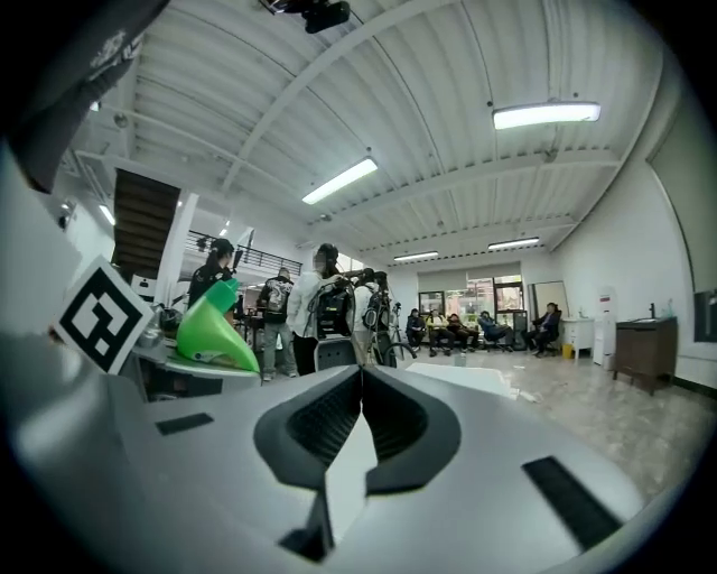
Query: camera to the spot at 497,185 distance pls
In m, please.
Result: It's roughly 2.020 m from the lens.
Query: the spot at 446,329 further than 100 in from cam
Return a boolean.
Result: true
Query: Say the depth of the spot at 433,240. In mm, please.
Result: Looks like 4046 mm.
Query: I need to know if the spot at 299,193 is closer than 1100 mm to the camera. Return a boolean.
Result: false
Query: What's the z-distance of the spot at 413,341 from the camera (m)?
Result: That's 4.749 m.
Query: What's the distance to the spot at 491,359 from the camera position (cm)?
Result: Depth: 313.8 cm.
